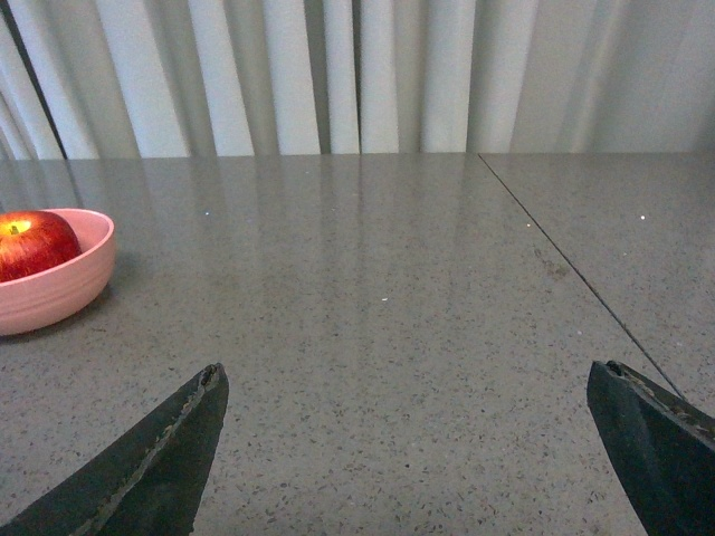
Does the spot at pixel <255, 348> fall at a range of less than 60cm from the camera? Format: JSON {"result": true}
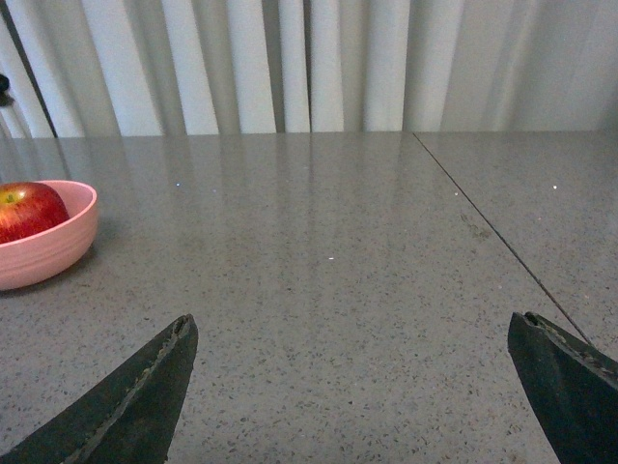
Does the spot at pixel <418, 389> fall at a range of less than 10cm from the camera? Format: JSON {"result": false}
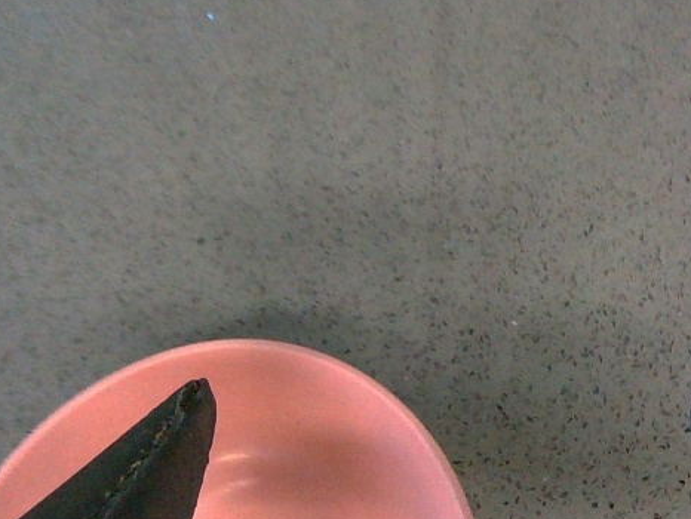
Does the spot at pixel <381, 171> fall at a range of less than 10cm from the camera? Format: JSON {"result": false}
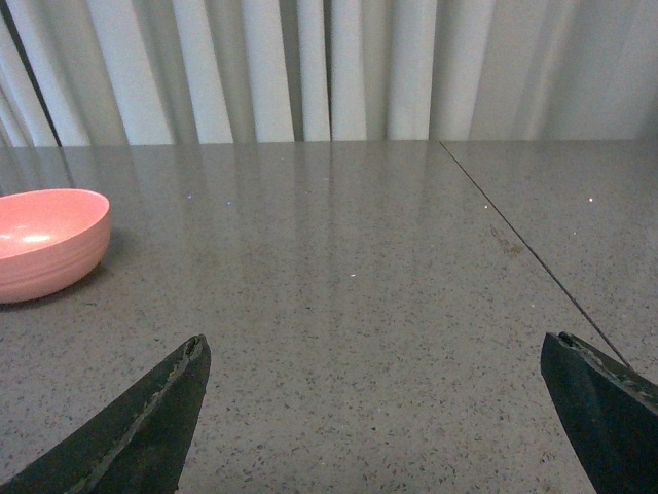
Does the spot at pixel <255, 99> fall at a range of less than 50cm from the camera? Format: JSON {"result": false}
